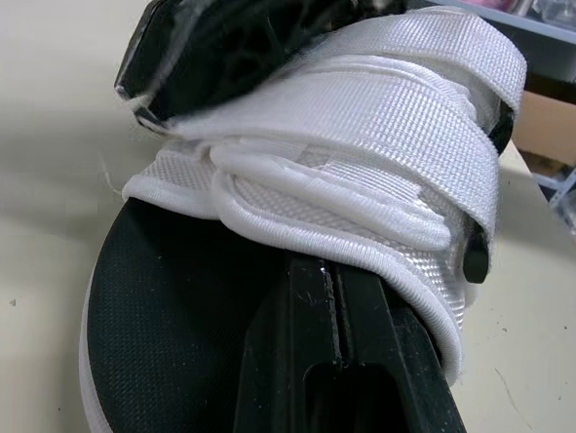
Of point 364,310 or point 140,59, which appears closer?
point 364,310

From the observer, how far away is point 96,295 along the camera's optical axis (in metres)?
0.09

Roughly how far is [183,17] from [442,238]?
0.259ft

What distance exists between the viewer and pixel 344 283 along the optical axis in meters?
0.06

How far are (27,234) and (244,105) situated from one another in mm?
77

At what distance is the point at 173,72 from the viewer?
0.10 meters

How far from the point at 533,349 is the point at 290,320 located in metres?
0.11

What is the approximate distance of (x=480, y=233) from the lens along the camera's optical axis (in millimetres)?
81

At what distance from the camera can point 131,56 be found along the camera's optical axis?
0.324 ft

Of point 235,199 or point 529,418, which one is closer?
point 235,199

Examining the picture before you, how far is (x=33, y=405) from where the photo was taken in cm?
8.3

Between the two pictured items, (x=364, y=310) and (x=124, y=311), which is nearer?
(x=364, y=310)

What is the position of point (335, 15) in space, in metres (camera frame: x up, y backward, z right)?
(0.058, -0.110, 0.014)

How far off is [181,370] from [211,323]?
12 millimetres

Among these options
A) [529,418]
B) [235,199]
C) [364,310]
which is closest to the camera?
[364,310]

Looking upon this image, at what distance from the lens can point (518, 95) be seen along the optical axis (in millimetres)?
107

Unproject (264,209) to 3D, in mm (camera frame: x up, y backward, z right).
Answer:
(1, -76, -5)

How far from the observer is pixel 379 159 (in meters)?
0.07

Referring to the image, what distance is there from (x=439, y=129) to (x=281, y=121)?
34 mm

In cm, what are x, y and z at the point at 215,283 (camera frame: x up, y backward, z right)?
(-1.6, -9.3, -1.7)

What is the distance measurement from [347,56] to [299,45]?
1.5cm

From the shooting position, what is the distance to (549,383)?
11.5 cm

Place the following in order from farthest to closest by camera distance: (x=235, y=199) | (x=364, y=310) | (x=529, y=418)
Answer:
(x=529, y=418) → (x=235, y=199) → (x=364, y=310)
